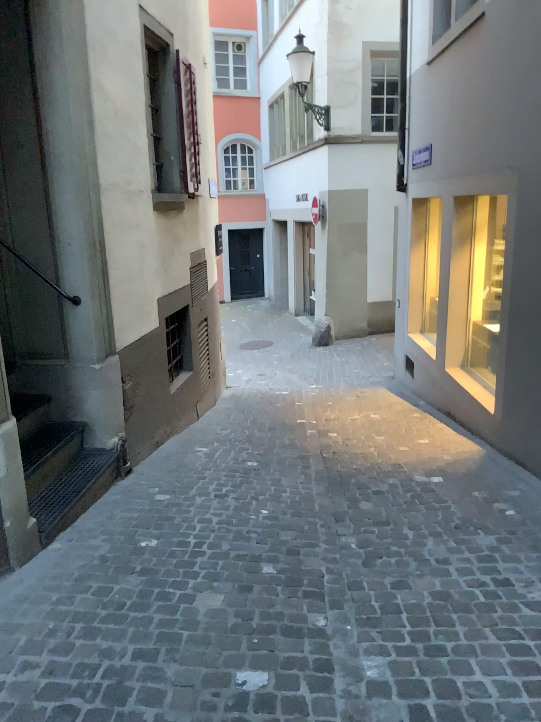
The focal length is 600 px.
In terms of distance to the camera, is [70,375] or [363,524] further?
[70,375]

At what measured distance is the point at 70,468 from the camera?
364 cm

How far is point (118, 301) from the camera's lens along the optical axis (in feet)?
13.5

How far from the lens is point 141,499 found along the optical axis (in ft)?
12.1

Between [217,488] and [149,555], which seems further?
[217,488]

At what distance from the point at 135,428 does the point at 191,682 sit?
9.29 ft

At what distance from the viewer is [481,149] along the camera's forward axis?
188 inches

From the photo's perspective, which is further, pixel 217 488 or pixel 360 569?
pixel 217 488

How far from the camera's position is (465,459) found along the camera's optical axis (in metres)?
4.52

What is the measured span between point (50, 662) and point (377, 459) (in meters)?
3.09

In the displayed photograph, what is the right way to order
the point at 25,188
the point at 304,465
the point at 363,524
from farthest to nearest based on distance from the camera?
the point at 304,465 > the point at 25,188 > the point at 363,524

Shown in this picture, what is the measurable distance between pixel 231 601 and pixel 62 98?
2.92 m

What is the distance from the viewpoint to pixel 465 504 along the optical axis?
3.60 m

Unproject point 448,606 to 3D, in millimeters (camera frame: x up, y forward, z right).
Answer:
(-1049, 2482, 741)

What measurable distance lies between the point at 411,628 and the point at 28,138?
3.40m

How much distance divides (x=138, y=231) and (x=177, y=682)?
3.25m

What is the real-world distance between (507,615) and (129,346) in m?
3.13

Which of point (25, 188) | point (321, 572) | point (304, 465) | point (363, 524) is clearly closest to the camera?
point (321, 572)

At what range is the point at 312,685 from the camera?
2025 millimetres

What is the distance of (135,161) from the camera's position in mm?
4430

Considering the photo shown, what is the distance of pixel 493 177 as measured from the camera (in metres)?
4.64

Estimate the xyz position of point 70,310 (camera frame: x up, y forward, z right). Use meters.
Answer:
(0.27, 3.81, -1.26)

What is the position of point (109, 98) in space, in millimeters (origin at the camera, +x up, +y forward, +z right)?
(1672, 3939, -1049)
